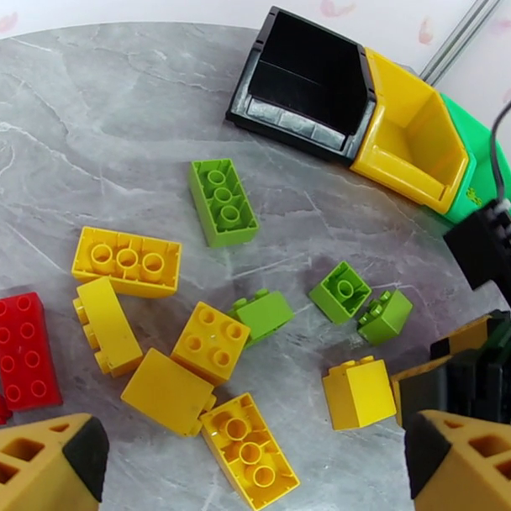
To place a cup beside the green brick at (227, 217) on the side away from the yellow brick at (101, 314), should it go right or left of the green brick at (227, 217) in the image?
right
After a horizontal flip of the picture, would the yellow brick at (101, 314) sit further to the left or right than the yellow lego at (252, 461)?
right
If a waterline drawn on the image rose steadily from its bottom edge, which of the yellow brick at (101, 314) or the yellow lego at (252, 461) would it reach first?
the yellow lego
